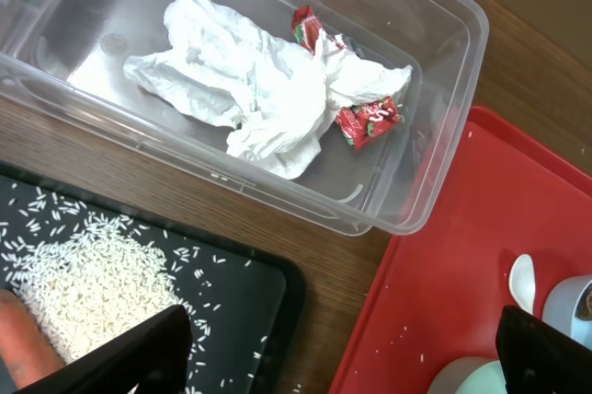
If the robot grabbed the carrot seen at x=33, y=361 when it meant to grab the red snack wrapper seen at x=366, y=120, did it err to the left or right?
[A] right
[B] left
Answer: B
When the wrist drifts right in the image from above the carrot seen at x=33, y=361, is it going away from or toward the red snack wrapper seen at x=366, y=120?
[A] away from
[B] toward
Answer: B
Cropping slivers off the image's lower edge, which object is lost sooner, the carrot seen at x=33, y=361 or the red snack wrapper seen at x=366, y=120?
[A] the red snack wrapper
[B] the carrot
Answer: B
